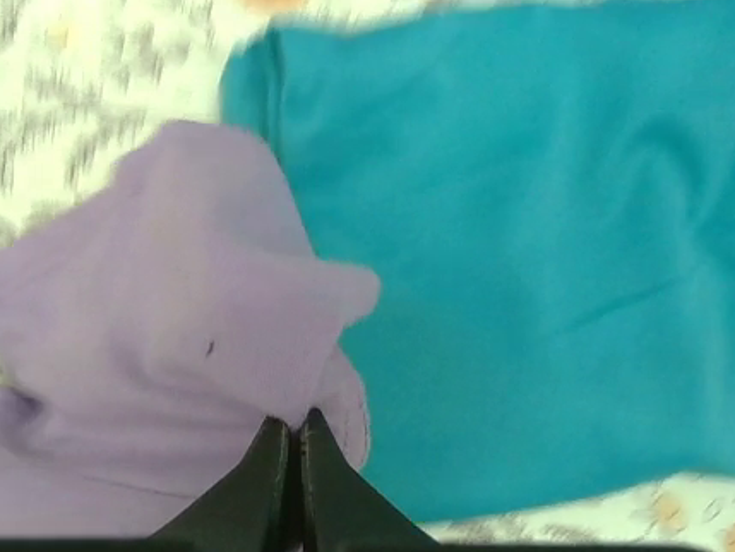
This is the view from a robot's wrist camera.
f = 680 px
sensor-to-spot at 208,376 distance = 0.16 meters
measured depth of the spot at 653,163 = 0.29 meters
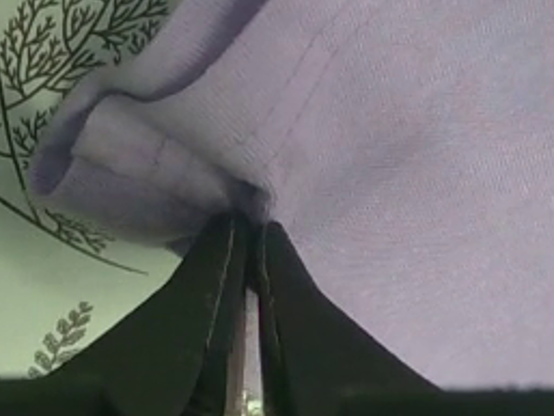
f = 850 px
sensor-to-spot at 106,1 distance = 0.12 meters
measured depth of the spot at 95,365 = 0.08 meters
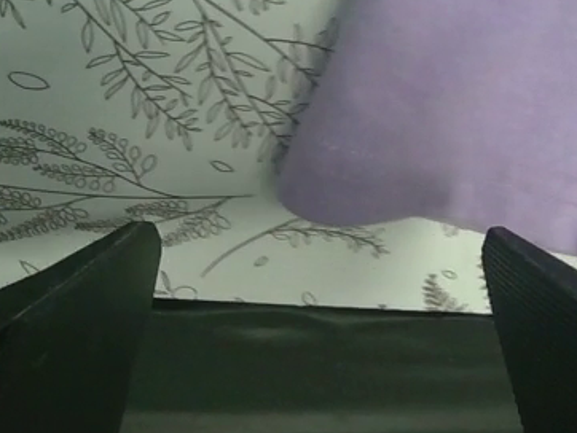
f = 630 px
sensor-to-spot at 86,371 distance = 0.11 meters
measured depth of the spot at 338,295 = 0.19 meters
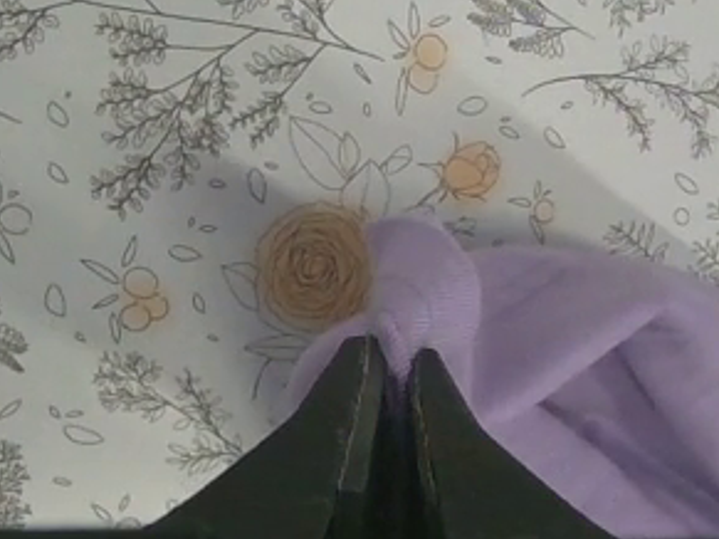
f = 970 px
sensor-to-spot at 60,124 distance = 0.25 meters
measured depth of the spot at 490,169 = 0.30 meters
